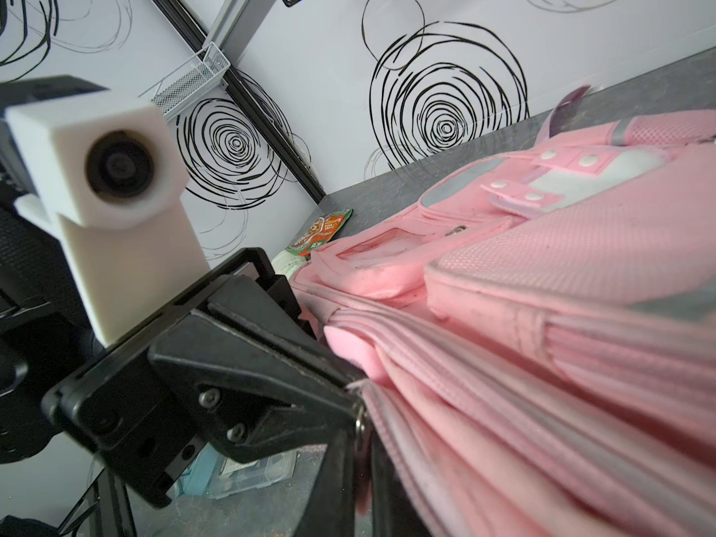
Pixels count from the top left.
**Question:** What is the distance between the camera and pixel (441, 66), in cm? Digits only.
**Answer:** 52.2

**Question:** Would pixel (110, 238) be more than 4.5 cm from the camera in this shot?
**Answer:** yes

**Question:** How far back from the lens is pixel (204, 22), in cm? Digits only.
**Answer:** 68.4

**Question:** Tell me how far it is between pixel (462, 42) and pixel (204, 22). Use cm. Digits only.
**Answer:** 58.7

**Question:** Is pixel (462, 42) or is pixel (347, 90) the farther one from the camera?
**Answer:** pixel (347, 90)

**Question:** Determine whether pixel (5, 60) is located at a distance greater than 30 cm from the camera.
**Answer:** yes

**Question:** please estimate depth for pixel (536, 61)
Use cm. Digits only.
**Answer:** 44.8

